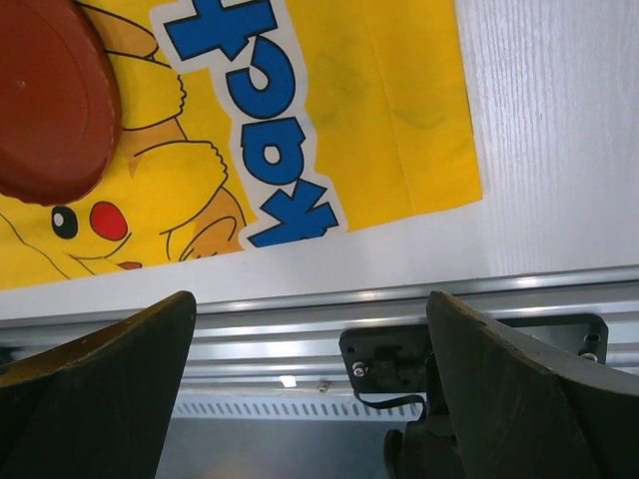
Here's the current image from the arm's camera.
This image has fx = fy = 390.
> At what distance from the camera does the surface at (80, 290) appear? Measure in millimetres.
380 mm
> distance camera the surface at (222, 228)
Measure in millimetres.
306 mm
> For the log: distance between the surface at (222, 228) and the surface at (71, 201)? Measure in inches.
4.6 in
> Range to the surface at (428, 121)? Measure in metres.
0.234 m
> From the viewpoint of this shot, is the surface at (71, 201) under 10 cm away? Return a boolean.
False
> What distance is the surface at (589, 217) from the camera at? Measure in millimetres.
248 mm
